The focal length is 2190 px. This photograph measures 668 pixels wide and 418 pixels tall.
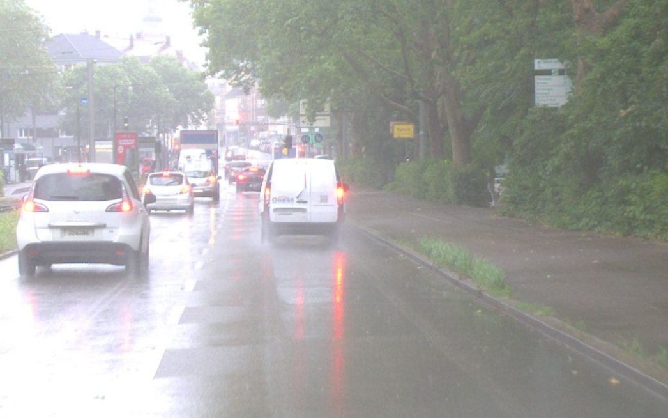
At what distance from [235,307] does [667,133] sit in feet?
55.3

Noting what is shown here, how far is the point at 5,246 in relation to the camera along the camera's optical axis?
1436 inches

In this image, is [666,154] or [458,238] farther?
[666,154]

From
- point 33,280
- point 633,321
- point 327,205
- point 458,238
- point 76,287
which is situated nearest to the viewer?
point 633,321

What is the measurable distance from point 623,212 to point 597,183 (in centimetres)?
615

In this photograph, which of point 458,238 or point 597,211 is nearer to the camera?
point 458,238

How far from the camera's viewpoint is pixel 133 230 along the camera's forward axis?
101ft

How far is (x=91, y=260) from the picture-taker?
1239 inches

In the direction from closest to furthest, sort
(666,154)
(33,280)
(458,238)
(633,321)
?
(633,321)
(33,280)
(458,238)
(666,154)

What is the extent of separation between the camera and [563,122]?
4760 centimetres

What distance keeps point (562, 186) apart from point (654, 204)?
14.4m

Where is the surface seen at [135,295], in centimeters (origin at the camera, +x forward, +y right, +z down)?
(3105, -282, 122)

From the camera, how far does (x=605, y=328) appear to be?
65.1 feet

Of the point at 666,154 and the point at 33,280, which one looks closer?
the point at 33,280

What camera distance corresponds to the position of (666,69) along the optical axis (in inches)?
1557

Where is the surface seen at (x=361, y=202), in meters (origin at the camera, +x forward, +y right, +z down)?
(44.72, 0.55, -0.13)

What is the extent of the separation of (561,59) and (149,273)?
23.9 meters

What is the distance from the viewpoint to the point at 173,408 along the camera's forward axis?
13.8 meters

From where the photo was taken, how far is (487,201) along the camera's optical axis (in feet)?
245

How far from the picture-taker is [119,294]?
30.9 m

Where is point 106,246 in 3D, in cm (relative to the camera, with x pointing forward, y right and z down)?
(3083, -320, 53)

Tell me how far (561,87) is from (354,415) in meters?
39.5

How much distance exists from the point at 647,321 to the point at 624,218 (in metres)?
20.9
